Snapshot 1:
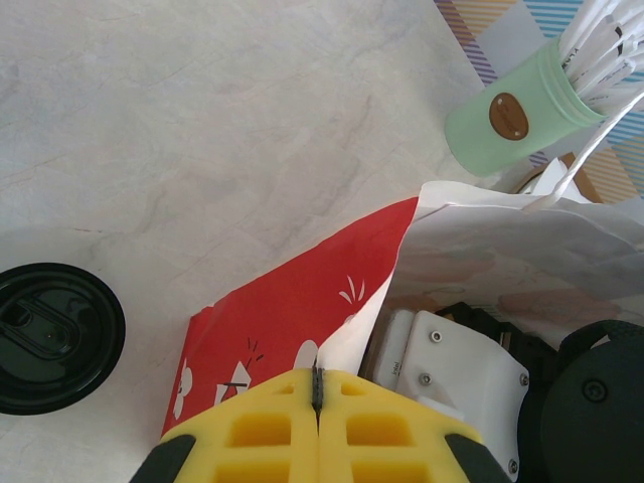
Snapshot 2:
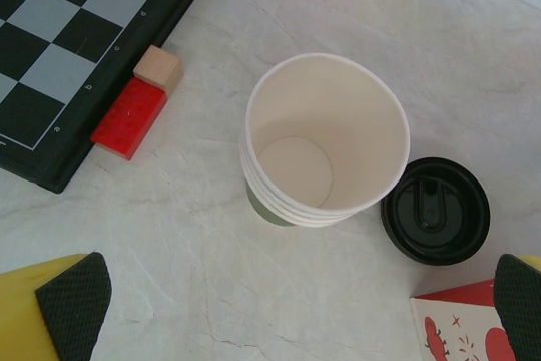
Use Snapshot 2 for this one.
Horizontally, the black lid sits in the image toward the right.
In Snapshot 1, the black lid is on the left.
